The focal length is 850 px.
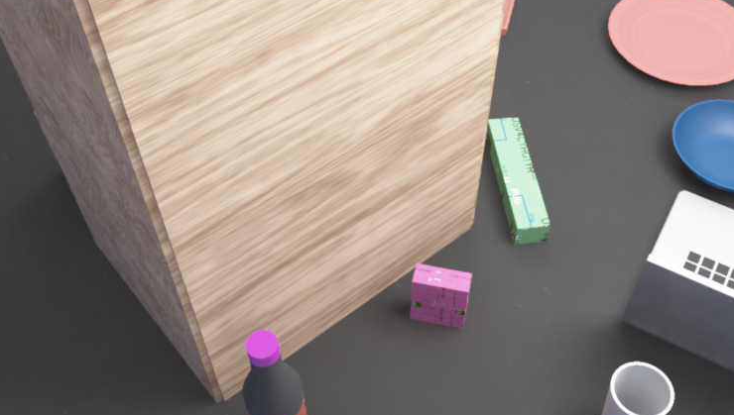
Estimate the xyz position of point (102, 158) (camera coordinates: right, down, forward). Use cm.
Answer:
(-23.3, -4.3, 75.2)

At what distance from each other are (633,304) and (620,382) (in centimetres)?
11.0

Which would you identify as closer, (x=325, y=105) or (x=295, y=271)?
(x=325, y=105)

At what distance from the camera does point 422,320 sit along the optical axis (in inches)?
41.82

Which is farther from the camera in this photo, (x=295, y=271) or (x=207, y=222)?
(x=295, y=271)

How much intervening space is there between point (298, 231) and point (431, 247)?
28.6 cm

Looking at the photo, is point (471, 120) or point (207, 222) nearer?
point (207, 222)

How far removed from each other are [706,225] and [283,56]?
706mm

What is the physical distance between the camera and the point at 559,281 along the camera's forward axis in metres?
1.096

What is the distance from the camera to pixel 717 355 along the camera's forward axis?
3.259 feet

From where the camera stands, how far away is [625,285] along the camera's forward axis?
1.091 meters

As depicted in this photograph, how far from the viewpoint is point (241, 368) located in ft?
3.207

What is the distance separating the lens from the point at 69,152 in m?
0.891

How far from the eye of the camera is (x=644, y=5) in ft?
4.641

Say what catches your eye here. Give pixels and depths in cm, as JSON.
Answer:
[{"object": "box", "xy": [439, 295], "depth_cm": 100.7}, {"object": "bottle", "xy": [274, 394], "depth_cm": 82.7}]

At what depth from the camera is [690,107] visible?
123.0 centimetres

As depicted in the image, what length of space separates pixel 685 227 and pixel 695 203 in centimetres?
4.7

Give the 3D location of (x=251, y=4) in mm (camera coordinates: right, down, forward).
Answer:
(-85, -150, 628)
